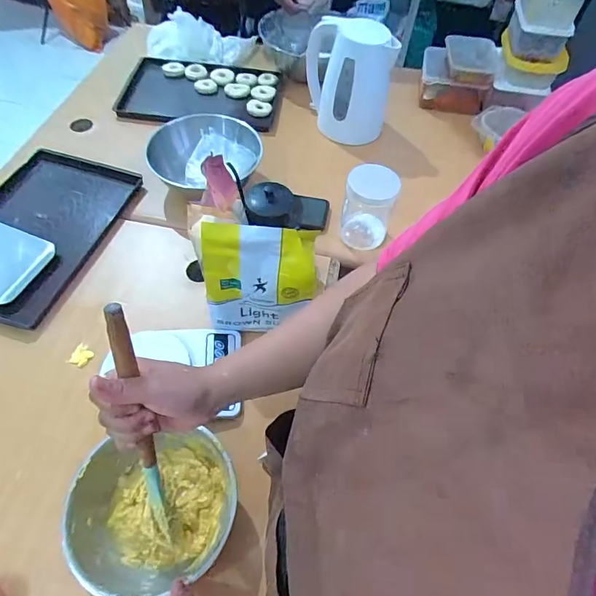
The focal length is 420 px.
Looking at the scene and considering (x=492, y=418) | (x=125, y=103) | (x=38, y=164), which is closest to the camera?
(x=492, y=418)

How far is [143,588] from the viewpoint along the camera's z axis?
1.487ft

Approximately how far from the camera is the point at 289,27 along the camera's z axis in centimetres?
113.2

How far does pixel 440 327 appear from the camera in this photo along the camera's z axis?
0.700ft

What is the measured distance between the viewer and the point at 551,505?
15.6 cm

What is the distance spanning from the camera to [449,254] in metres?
0.226

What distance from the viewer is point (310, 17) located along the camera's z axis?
3.641ft

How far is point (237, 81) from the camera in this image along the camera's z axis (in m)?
1.074

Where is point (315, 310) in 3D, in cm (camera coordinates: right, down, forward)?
(1.7, 1.2, 41.7)

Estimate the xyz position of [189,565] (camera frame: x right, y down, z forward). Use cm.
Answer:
(-12.8, 31.4, 49.0)

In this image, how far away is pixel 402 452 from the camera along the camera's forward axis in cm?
20.6

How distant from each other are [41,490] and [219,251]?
0.420 m

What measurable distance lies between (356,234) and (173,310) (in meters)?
0.376

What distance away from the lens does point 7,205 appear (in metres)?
0.771

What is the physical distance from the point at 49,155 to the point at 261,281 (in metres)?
0.605

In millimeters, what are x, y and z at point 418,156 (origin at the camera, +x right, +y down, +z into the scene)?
(279, -328, 966)

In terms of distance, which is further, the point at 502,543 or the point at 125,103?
the point at 125,103

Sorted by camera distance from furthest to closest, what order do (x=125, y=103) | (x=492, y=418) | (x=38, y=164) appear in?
(x=125, y=103) > (x=38, y=164) > (x=492, y=418)

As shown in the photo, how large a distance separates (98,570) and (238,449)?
0.676ft

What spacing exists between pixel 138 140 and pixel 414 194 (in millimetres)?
671

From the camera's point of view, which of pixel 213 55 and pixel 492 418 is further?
pixel 213 55

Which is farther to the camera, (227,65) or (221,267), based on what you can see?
(227,65)

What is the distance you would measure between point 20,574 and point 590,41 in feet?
4.720
